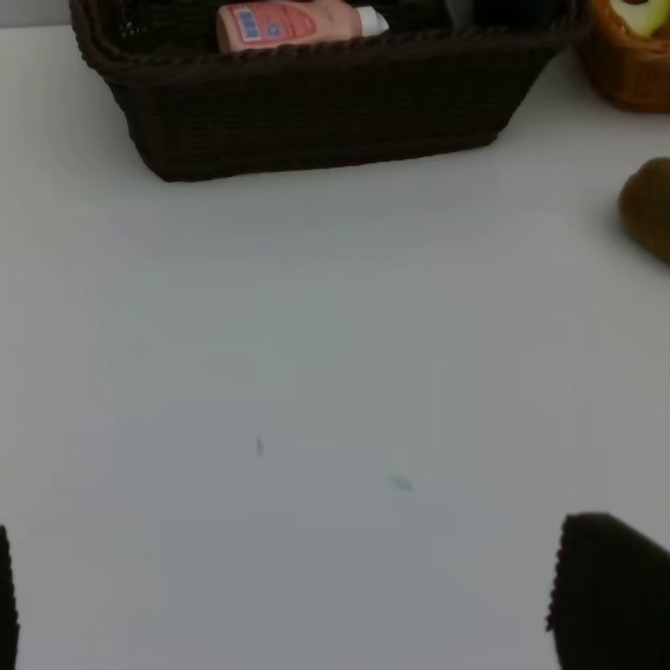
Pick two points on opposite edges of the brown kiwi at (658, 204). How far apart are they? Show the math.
True size ≈ 5.9 cm
Edges: (658, 158), (658, 257)
Size in the image = 257 - 158 = 99 px
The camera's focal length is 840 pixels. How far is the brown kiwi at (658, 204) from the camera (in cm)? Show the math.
Distance = focal length × true size / size in the image = 840 × 5.9 / 99 = 50.1 cm
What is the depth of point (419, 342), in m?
0.473
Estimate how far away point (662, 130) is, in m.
0.599
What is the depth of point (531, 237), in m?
0.529
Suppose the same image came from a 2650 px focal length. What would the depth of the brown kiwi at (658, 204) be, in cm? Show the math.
Distance = focal length × true size / size in the image = 2650 × 5.9 / 99 = 157.9 cm
